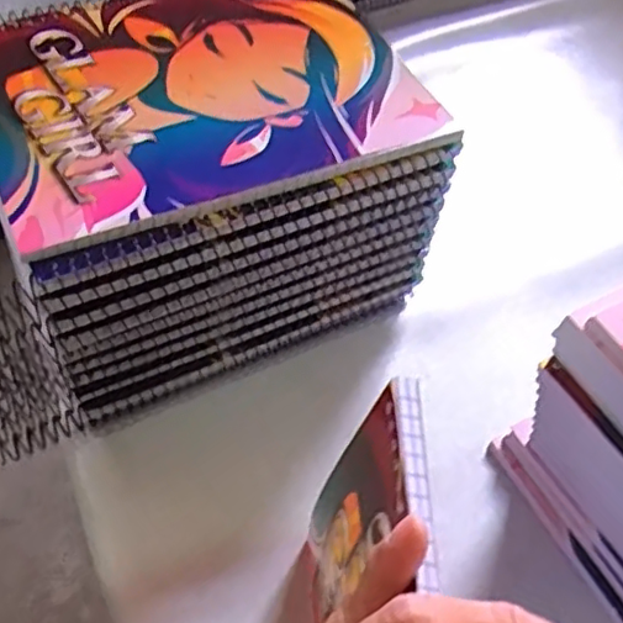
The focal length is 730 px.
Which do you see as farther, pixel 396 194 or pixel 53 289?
pixel 396 194

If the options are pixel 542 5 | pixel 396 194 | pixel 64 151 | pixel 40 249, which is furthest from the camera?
pixel 542 5

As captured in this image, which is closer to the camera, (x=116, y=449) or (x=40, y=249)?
(x=40, y=249)

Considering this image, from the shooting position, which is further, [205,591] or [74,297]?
[205,591]

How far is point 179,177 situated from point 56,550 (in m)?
0.991

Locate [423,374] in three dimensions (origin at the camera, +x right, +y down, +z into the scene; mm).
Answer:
(61, 34, 398)

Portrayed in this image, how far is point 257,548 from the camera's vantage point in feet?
1.098

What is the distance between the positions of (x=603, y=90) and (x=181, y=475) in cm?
44.1

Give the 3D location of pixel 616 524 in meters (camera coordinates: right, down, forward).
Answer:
(0.137, 0.096, 0.331)

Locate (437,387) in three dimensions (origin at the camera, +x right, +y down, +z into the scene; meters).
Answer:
(0.068, 0.041, 0.395)

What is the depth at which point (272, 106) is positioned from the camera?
32.3 centimetres

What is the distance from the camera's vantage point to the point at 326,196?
313mm

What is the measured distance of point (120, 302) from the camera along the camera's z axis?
296mm

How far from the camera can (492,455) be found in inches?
14.73

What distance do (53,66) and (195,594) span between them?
0.248 m

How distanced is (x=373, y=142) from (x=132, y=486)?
0.199 metres

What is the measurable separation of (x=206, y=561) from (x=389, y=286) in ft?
0.564

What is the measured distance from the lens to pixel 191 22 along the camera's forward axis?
1.156 ft

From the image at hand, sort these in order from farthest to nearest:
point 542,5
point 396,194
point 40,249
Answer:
point 542,5
point 396,194
point 40,249

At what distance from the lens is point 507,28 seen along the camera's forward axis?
0.602m

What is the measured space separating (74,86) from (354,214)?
13.8 centimetres

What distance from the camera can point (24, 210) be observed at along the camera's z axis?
0.274 meters

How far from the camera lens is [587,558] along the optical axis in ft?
1.126
